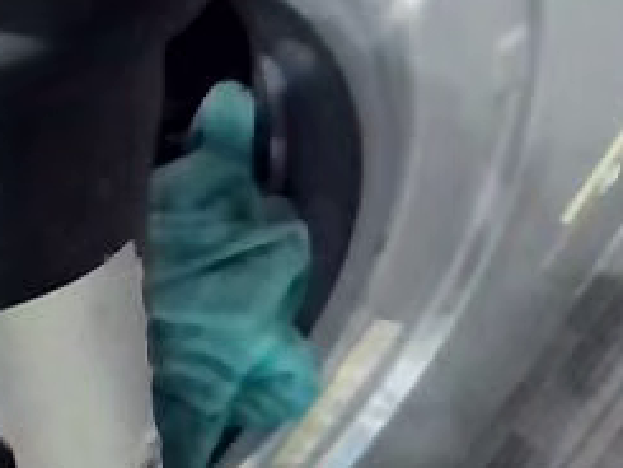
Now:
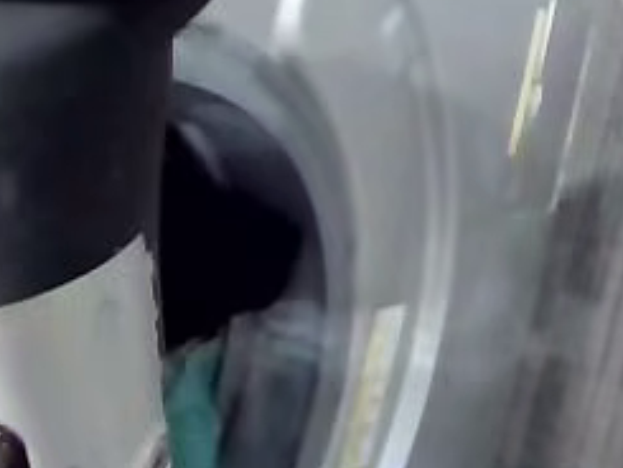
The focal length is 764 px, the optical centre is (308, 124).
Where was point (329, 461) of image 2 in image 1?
[266, 448]
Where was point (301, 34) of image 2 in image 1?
[421, 14]
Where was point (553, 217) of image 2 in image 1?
[576, 300]
